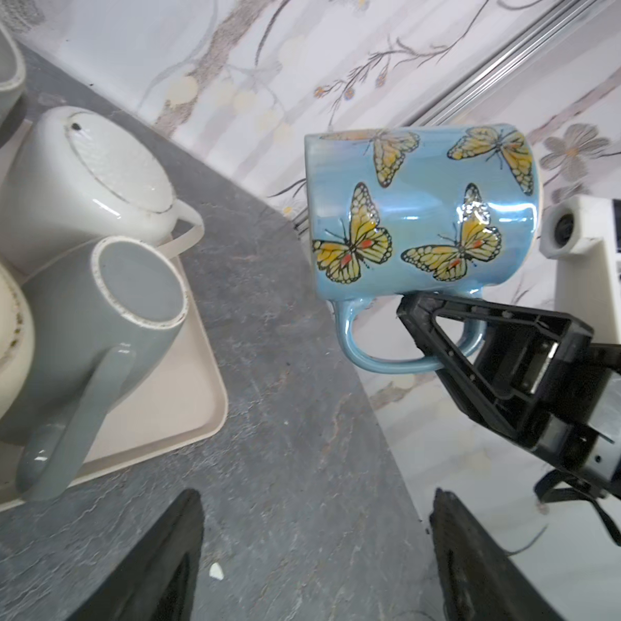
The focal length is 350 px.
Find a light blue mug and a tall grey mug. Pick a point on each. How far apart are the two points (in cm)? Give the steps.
Light blue mug: at (424, 199), depth: about 16.2 cm
Tall grey mug: at (107, 298), depth: about 15.2 cm
Difference in the image plane: about 14.9 cm
Depth difference = 16.2 - 15.2 = 1.0 cm
Straight-line distance = sqrt(difference in the image plane^2 + depth difference^2) = sqrt(14.9^2 + 1.0^2) = 14.9 cm
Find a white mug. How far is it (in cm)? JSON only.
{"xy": [86, 186], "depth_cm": 19.8}
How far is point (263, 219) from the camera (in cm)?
64.1
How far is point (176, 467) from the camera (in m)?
0.257
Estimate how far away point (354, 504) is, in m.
0.430
